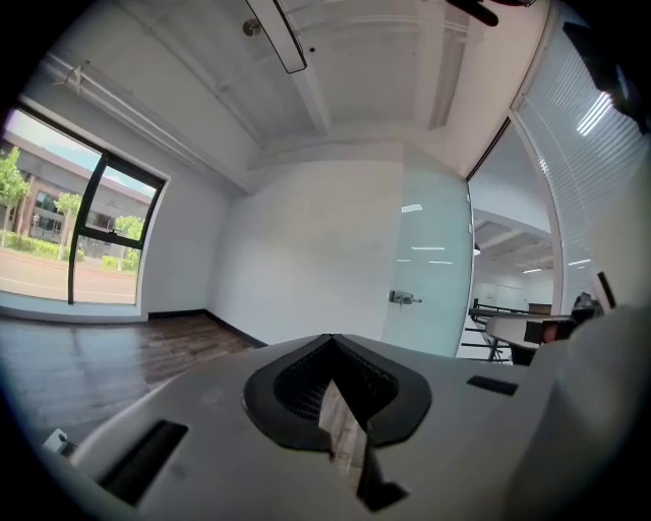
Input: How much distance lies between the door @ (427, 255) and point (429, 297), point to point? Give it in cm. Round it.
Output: Close to 34 cm.
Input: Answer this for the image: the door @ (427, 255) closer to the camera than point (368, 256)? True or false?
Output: true
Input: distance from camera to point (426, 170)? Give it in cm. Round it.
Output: Depth: 108 cm.
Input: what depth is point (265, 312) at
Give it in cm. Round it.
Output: Depth: 171 cm.
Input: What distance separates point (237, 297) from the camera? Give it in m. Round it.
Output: It's about 1.88 m away.
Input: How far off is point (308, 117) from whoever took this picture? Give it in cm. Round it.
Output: Approximately 184 cm.
